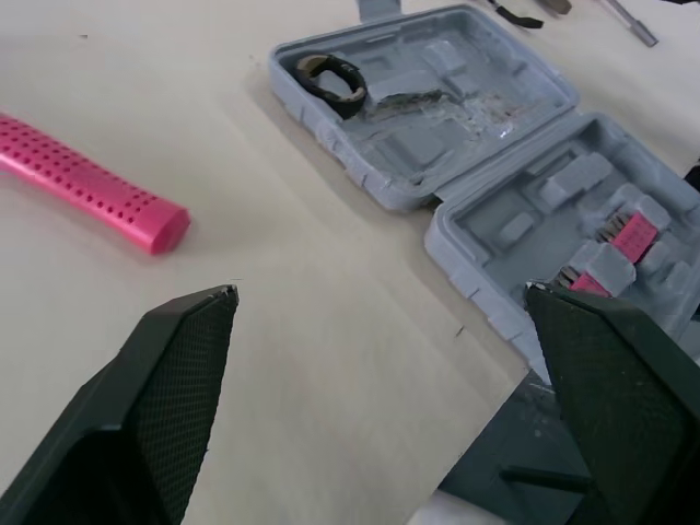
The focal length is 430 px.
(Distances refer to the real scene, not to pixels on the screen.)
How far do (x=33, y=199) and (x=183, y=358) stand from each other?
0.148 meters

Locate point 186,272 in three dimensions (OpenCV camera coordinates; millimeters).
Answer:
(-66, 4, 174)

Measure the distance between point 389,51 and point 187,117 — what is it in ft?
0.466

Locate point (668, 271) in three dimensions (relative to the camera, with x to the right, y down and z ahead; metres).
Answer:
(0.181, 0.004, 0.239)

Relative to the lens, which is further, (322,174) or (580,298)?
(322,174)

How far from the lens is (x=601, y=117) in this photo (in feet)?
0.969

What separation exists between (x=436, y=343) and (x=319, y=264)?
6.2 centimetres

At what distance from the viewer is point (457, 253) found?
19.1 centimetres

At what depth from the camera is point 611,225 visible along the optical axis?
0.813 feet

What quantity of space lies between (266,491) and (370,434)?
1.64 inches

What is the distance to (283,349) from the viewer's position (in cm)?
16.9

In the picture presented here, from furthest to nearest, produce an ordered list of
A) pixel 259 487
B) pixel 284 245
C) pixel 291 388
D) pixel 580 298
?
pixel 284 245
pixel 291 388
pixel 259 487
pixel 580 298

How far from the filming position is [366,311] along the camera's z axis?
0.616ft

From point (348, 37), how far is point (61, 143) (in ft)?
0.567

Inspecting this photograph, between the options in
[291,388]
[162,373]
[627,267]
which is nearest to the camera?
[162,373]

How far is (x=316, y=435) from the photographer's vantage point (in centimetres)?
15.5

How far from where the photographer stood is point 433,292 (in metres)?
0.202

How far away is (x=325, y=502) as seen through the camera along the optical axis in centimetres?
14.5

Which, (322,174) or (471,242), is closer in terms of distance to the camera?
(471,242)

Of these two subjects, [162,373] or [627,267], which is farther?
[627,267]

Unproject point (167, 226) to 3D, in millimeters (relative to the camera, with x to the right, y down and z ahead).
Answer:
(-70, -15, 167)

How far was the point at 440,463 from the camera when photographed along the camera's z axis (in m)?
0.162

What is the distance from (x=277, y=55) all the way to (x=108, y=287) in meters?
0.151
